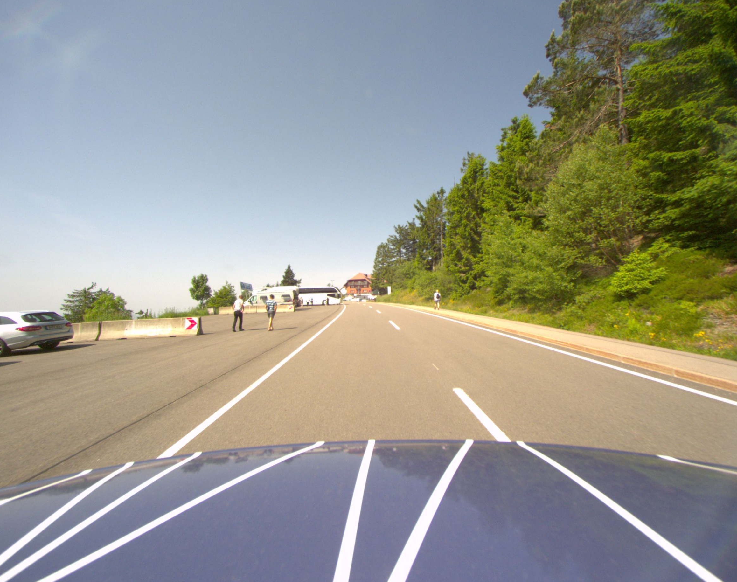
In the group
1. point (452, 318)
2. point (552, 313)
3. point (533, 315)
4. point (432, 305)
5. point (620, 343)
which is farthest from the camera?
point (432, 305)

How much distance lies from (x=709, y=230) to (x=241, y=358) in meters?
15.5

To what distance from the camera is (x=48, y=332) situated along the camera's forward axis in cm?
1008

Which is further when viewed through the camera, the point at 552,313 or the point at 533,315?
the point at 533,315

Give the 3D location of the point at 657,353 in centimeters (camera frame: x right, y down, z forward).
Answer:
(737, 159, 725)

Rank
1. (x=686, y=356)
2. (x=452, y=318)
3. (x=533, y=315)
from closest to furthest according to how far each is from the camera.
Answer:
(x=686, y=356), (x=533, y=315), (x=452, y=318)

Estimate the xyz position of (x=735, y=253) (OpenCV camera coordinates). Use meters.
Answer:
(11.49, -1.18, 8.95)

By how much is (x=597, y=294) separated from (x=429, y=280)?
1029 inches

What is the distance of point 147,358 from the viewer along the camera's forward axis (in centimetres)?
866

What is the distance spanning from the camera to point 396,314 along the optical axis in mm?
22811

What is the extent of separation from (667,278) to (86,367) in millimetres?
17683

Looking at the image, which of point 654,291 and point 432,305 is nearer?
point 654,291

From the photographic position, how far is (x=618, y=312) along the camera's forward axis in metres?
9.94

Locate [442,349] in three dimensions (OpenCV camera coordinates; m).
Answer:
(2.16, 1.70, 8.33)

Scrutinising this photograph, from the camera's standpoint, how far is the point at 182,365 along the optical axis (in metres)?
7.54

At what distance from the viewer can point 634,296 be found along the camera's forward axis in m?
9.60

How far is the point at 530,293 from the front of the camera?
48.1 ft

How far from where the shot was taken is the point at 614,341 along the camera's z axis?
29.3 feet

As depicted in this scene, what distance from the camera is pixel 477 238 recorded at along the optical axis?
28.1 m

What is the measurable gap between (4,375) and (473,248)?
101 ft

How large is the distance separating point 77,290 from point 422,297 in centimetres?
9454

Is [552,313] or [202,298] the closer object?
[552,313]

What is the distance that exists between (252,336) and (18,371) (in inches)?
255
